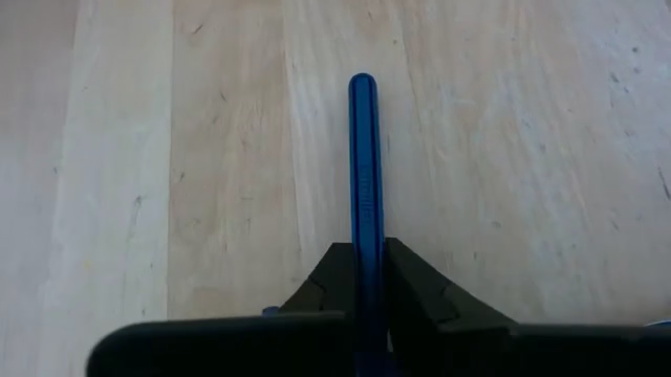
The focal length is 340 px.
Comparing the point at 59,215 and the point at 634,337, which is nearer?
the point at 634,337

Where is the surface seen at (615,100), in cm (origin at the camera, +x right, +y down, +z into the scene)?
(7.7, -2.6, 9.3)

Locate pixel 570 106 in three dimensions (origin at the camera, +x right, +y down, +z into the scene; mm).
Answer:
(65, -24, 94)

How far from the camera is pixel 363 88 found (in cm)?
9.8

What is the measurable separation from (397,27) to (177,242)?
0.092 metres

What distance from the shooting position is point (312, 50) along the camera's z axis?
0.341 ft

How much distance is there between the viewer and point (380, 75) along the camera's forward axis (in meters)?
0.101

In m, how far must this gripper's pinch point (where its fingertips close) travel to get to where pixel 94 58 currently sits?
0.111

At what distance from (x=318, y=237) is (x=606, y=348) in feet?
0.222

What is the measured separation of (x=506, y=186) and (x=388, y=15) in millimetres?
62

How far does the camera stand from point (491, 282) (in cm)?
8.8

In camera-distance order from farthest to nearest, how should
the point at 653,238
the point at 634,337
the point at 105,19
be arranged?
the point at 105,19 > the point at 653,238 > the point at 634,337

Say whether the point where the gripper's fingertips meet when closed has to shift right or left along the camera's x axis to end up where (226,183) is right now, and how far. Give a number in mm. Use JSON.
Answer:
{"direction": "left", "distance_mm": 43}

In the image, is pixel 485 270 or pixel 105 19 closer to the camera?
pixel 485 270

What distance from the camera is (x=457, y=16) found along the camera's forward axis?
0.101 meters

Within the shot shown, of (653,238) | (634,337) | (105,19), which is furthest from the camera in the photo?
(105,19)

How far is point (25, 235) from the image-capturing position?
0.104 meters

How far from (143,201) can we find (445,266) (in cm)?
9.0

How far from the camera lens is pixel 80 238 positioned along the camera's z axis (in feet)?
0.334

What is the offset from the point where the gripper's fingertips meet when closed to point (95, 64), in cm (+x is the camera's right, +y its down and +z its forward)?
(-9.0, -6.1, 0.1)

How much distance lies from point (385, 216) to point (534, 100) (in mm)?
53

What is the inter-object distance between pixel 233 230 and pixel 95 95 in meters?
0.066

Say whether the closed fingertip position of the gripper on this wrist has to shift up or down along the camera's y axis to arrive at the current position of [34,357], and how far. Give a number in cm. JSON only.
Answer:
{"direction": "down", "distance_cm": 2.9}

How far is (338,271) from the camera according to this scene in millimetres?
81

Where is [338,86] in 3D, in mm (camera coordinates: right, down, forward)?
(0, -32, 101)

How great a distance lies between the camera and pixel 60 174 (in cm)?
10.6

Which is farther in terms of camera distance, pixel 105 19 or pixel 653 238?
pixel 105 19
